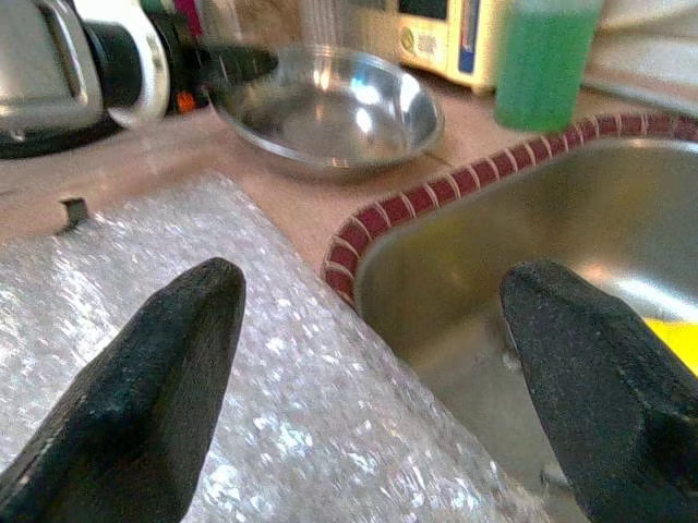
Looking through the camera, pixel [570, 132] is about 34 centimetres away.
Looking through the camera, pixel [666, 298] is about 37 centimetres away.
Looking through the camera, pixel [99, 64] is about 23 centimetres away.
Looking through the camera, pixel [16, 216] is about 30 centimetres away.
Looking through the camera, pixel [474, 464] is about 12 centimetres away.
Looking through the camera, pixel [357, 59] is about 36 centimetres away.
